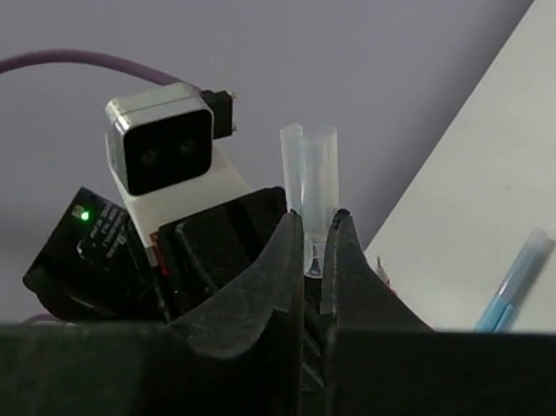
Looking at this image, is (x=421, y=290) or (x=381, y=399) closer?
(x=381, y=399)

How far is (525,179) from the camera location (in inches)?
22.01

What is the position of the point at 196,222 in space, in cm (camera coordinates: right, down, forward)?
(-3.4, 0.6, 24.3)

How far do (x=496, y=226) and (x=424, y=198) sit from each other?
0.147 metres

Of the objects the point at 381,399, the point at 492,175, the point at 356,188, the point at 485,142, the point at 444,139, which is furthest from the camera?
the point at 356,188

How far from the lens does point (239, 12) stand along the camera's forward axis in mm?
681

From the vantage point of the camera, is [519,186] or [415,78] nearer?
[519,186]

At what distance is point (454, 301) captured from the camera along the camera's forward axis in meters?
0.557

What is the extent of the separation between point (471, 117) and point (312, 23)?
24.2cm

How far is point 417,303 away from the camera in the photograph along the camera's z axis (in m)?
0.604

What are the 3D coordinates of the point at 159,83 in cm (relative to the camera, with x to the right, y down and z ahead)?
(-13.9, -14.9, 67.0)

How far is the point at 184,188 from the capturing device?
262 mm

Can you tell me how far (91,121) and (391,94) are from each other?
1.276ft

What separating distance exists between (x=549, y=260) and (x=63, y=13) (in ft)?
1.869

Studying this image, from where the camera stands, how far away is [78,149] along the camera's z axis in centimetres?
67.4

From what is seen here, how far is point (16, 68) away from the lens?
63.2cm

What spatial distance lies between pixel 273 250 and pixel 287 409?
0.042m

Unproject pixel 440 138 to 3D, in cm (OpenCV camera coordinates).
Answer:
(23.8, -10.2, 79.4)

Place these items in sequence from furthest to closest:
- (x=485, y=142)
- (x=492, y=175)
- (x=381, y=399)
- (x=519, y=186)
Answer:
(x=485, y=142) → (x=492, y=175) → (x=519, y=186) → (x=381, y=399)

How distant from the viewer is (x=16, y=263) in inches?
26.95

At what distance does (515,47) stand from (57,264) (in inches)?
25.11

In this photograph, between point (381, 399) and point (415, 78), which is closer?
point (381, 399)

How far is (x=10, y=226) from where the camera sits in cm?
67.5
